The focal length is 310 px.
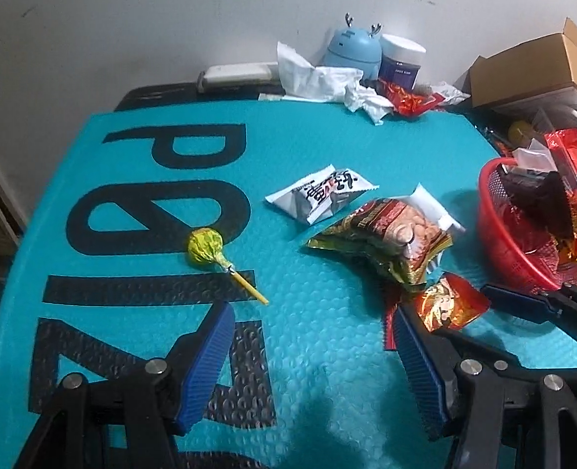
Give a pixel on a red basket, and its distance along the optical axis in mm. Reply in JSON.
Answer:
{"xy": [490, 210], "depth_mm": 206}

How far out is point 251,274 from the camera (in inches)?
8.54

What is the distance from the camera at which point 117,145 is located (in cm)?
29.5

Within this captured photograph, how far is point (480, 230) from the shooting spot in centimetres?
24.9

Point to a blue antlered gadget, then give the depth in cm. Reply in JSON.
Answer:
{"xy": [354, 47], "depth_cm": 36.1}

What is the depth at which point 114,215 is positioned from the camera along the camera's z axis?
236 millimetres

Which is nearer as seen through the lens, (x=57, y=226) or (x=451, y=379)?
(x=451, y=379)

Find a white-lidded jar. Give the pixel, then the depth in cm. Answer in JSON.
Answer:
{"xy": [401, 59], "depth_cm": 38.3}

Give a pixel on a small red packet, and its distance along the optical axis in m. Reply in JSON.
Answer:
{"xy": [448, 306], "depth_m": 0.186}

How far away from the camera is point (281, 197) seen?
250 millimetres

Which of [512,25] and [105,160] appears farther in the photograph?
[512,25]

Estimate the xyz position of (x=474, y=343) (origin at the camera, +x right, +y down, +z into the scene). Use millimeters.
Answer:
(92, 56, 124)

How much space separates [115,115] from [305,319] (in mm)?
353

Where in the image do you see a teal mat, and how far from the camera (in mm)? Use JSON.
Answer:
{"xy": [139, 240], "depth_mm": 225}

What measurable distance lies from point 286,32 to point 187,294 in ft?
1.335

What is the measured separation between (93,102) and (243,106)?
0.309 meters

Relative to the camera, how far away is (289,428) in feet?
0.498

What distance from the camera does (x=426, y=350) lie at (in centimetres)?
8.1

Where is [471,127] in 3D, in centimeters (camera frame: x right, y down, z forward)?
(29.6, -17.5, 40.7)

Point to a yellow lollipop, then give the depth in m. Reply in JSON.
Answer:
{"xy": [206, 247], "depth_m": 0.203}

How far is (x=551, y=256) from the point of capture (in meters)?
0.186

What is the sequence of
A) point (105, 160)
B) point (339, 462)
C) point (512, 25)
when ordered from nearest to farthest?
1. point (339, 462)
2. point (105, 160)
3. point (512, 25)

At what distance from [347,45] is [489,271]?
343mm
